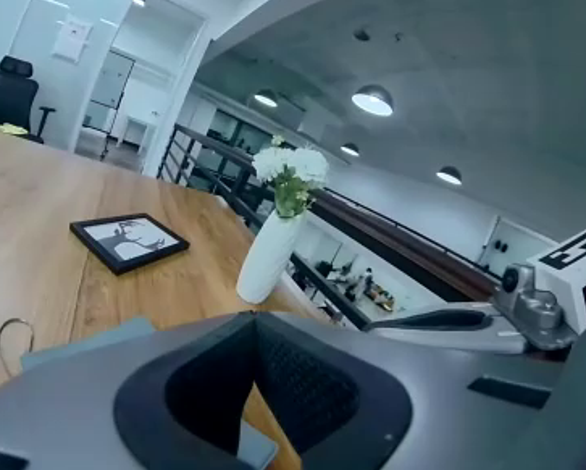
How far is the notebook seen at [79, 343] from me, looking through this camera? 0.21 m
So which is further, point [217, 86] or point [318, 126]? point [318, 126]
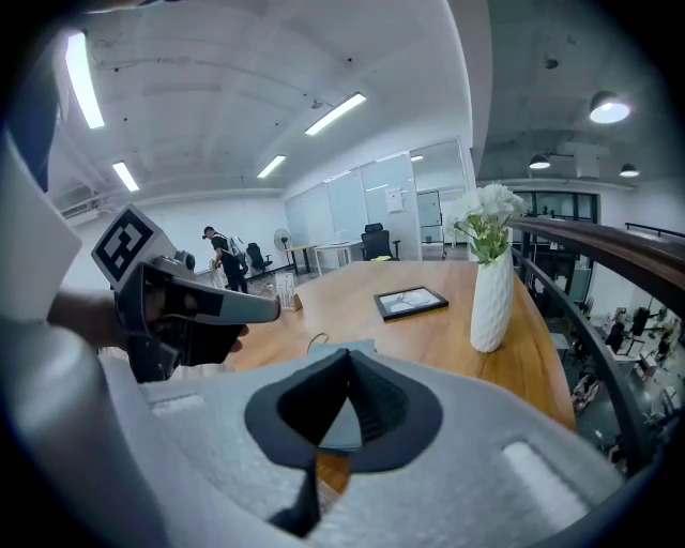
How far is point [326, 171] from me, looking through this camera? 3.94 m
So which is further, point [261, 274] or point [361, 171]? point [261, 274]
